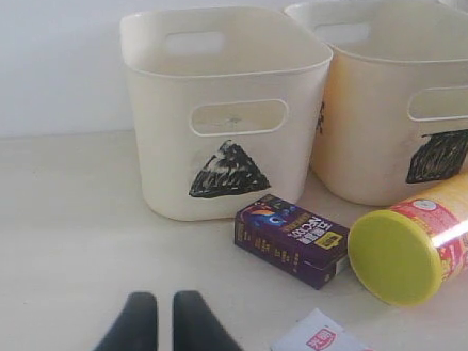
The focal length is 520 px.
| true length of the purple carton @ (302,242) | 9.3cm |
